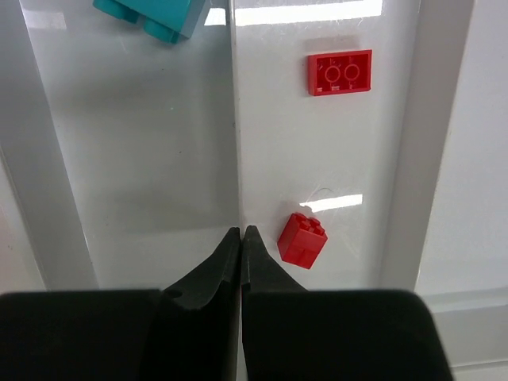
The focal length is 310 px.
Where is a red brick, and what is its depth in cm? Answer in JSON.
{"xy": [302, 240], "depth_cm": 15.0}
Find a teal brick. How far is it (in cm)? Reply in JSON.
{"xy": [151, 16], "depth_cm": 9.2}
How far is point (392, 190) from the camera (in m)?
0.169
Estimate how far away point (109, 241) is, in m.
0.146
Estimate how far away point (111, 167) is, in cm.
13.8
